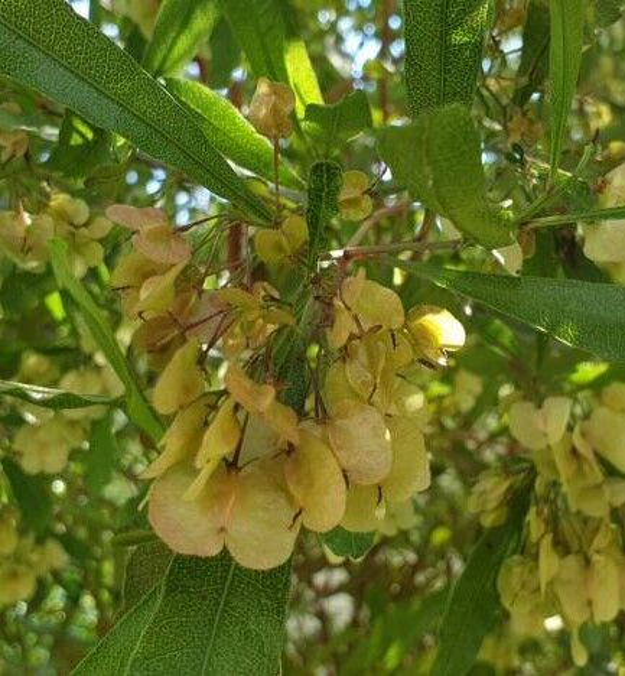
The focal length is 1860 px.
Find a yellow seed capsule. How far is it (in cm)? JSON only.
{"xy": [316, 483], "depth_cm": 31.5}
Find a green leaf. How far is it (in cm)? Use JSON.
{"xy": [104, 341], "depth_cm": 34.2}
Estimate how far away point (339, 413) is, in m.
0.324
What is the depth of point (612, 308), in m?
0.346
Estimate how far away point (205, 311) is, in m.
0.347
